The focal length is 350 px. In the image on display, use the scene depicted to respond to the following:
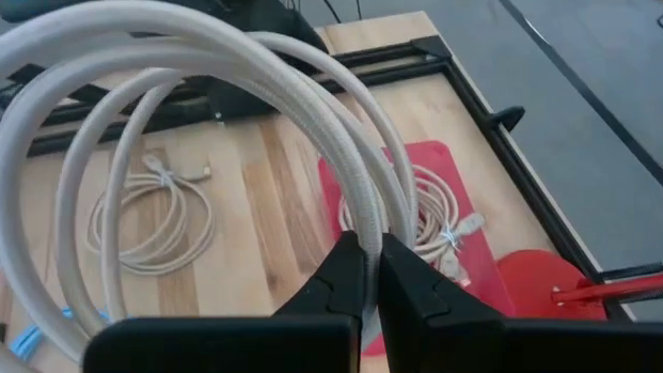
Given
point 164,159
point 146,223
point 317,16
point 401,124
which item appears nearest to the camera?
point 146,223

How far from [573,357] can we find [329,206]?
0.463m

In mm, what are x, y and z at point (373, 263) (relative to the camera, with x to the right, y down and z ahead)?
(11, 19, 87)

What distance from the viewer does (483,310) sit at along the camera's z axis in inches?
2.36

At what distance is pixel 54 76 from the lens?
0.314ft

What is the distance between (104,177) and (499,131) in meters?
0.625

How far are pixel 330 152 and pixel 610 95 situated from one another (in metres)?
2.496

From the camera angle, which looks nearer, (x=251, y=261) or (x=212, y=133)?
(x=251, y=261)

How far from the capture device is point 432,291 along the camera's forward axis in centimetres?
6.7

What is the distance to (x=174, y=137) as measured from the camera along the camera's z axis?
1.820 ft

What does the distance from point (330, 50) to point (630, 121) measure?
202.5cm

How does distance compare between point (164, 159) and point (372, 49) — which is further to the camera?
point (372, 49)

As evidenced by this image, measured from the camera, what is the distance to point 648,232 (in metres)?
1.527

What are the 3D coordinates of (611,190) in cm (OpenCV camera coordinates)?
(134.1, 2.0, 162.7)

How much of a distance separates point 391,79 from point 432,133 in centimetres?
13.3

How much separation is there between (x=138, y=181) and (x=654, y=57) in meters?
2.929

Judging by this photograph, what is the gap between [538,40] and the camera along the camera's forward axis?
216.2 cm

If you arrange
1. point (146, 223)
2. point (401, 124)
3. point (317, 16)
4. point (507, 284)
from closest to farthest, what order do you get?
1. point (507, 284)
2. point (146, 223)
3. point (401, 124)
4. point (317, 16)

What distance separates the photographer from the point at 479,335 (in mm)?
41

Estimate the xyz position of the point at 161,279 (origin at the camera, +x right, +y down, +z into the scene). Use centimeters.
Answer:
(-21.8, 11.9, 44.5)

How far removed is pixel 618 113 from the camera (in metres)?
1.877

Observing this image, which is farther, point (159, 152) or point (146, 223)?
point (159, 152)

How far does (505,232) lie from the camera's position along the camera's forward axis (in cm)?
49.9
